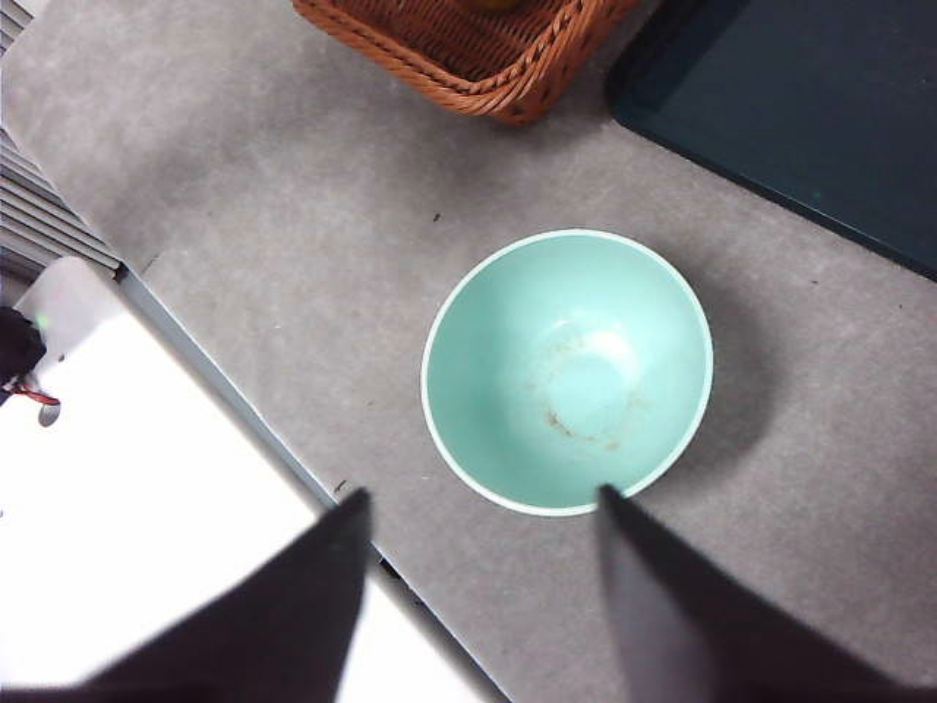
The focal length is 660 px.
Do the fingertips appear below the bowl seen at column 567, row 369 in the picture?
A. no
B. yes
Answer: B.
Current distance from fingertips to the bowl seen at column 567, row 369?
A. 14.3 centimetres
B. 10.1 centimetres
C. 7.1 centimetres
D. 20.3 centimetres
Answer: D.
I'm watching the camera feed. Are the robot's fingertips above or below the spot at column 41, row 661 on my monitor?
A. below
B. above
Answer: B.
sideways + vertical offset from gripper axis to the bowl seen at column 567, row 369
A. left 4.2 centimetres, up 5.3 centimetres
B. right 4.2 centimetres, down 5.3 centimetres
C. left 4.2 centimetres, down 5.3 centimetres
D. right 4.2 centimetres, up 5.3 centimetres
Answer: B.
